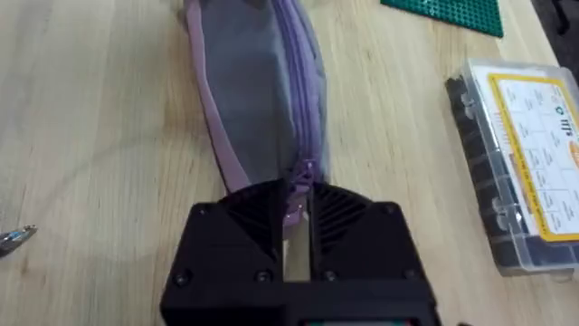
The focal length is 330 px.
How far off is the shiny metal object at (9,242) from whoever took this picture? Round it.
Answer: 20 centimeters
